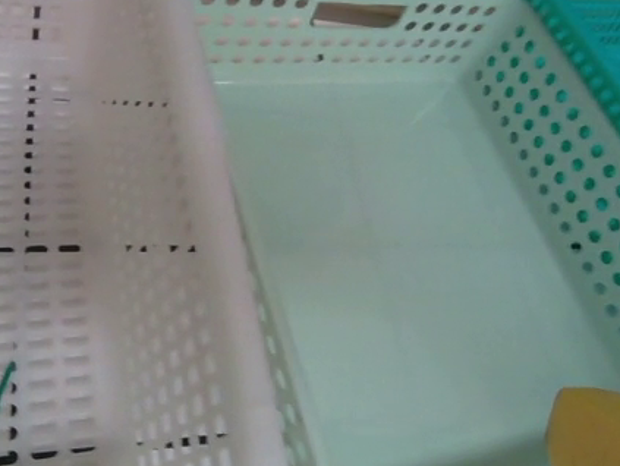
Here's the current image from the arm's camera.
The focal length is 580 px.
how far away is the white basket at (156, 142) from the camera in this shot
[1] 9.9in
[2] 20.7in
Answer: 1
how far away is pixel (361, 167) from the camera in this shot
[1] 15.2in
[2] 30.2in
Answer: 1
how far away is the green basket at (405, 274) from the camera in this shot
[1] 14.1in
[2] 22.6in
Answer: 1
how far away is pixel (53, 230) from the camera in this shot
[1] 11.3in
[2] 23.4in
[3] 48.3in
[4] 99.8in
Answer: 1
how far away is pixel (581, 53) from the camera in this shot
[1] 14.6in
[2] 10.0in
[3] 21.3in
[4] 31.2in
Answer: 1
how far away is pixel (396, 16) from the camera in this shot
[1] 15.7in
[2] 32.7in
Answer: 1
